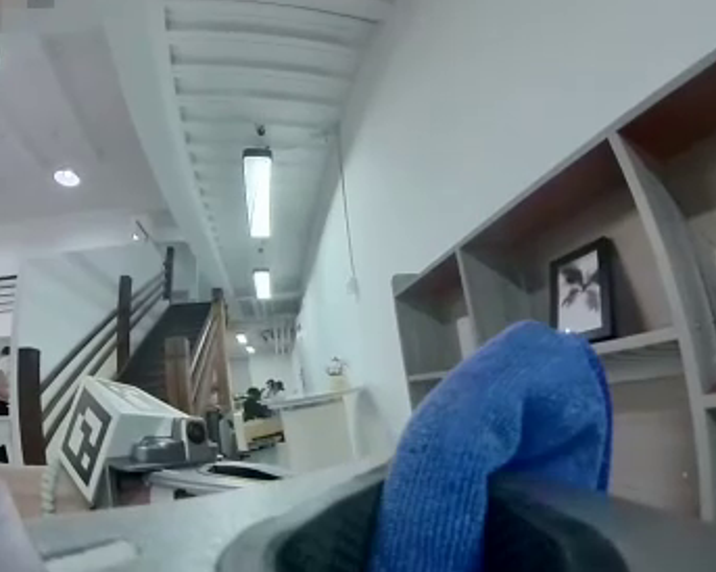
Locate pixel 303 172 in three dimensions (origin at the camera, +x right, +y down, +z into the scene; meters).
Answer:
(-0.504, -1.012, 2.801)

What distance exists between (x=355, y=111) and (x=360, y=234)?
2.501ft

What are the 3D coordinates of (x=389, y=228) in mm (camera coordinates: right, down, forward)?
(129, -246, 1331)

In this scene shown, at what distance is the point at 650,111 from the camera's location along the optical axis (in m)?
0.198

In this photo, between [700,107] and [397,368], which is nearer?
[700,107]

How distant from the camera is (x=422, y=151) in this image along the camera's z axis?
3.300 feet

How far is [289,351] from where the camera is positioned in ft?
16.350

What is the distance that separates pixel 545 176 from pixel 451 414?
366mm

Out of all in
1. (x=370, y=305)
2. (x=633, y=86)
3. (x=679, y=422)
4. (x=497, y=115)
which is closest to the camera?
(x=679, y=422)

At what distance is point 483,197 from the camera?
2.302 feet

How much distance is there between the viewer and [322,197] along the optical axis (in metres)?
2.809

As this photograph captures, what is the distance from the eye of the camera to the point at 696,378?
0.525 feet

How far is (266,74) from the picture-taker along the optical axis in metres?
1.817

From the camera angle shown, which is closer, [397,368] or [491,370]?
[491,370]

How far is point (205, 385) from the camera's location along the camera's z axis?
3.181m

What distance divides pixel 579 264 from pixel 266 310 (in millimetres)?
4731

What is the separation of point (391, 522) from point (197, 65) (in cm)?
234.5

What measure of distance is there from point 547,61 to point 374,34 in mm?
1395

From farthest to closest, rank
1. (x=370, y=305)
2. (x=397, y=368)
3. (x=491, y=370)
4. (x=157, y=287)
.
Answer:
(x=157, y=287), (x=370, y=305), (x=397, y=368), (x=491, y=370)

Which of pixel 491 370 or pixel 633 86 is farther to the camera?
pixel 633 86

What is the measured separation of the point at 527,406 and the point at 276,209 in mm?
3410

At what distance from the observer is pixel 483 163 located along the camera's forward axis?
2.273 feet

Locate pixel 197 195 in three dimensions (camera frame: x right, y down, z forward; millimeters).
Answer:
(-1412, -782, 2672)
